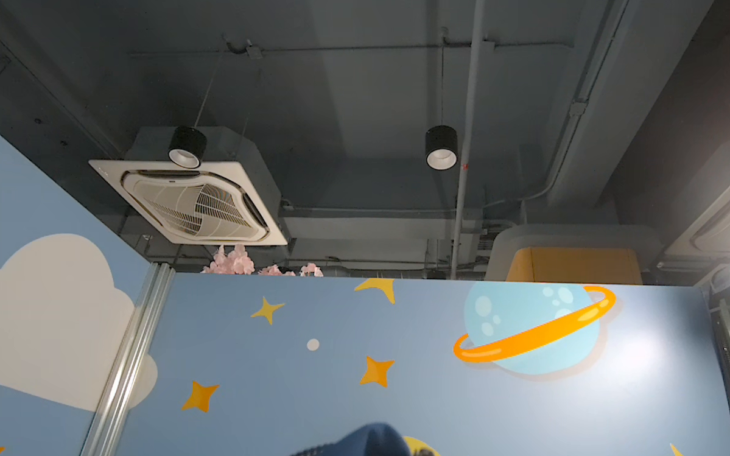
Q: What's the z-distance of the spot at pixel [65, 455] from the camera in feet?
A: Approximately 2.1 ft
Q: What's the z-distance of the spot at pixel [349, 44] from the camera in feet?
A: Approximately 8.1 ft
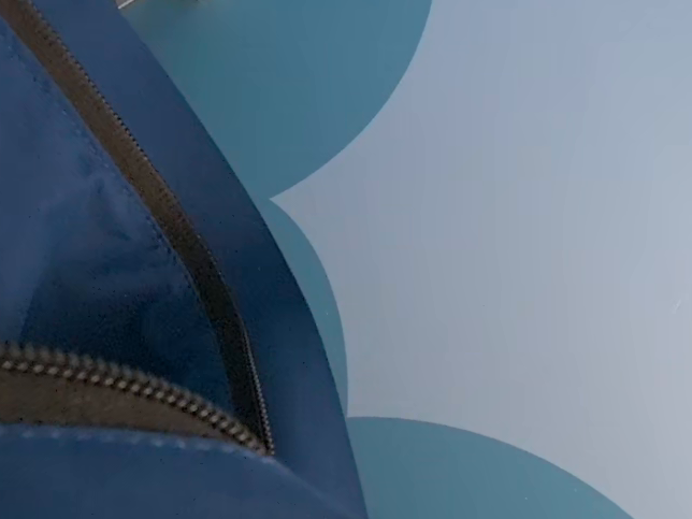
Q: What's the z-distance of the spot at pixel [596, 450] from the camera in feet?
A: Approximately 2.1 ft
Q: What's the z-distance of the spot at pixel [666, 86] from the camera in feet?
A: Approximately 2.1 ft
